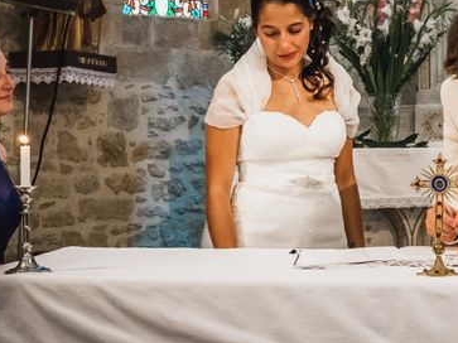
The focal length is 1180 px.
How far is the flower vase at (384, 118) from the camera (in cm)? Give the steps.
Edge pixels: (388, 93), (388, 143)
Actual size ≈ 28.3 cm
Apparent size = 143 - 93 = 50 px
Distance from the camera = focal length · actual size / apparent size = 1180 · 28.3 / 50 = 667.9 cm
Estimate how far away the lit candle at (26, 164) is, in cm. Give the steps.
Edge pixels: (25, 134), (25, 187)
Actual size ≈ 14.0 cm
Apparent size = 187 - 134 = 53 px
Distance from the camera = focal length · actual size / apparent size = 1180 · 14.0 / 53 = 311.7 cm
